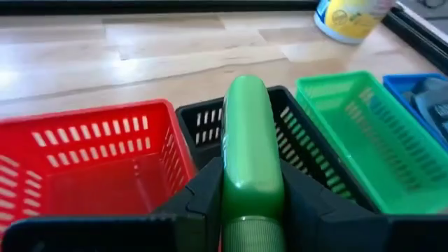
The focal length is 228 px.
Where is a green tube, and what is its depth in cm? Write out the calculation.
Location: (249, 161)
Edge pixels: (223, 164), (280, 163)
Size in the image = √((280 - 223)² + (164 - 163)²) = 57 px
Actual size ≈ 2.1 cm
Depth = focal length × actual size / size in the image = 228 × 2.1 / 57 = 8.4 cm
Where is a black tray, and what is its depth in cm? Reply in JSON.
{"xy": [307, 151], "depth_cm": 21.6}
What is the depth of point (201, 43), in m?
0.363
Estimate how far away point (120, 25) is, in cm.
33.0
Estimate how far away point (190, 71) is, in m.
0.323
